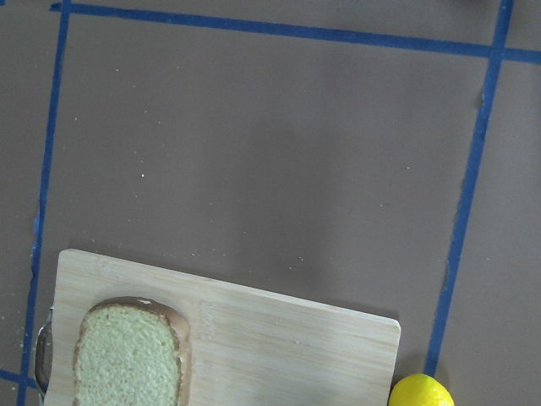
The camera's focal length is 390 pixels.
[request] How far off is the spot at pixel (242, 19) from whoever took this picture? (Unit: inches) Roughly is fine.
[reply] 14 in
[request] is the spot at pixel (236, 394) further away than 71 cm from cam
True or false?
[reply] false
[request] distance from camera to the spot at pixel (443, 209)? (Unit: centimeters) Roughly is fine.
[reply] 34 cm
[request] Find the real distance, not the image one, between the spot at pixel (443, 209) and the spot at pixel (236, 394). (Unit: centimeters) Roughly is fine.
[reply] 26 cm
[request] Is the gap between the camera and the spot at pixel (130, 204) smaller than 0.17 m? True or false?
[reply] false
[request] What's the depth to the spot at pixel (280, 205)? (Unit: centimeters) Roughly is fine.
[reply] 36 cm
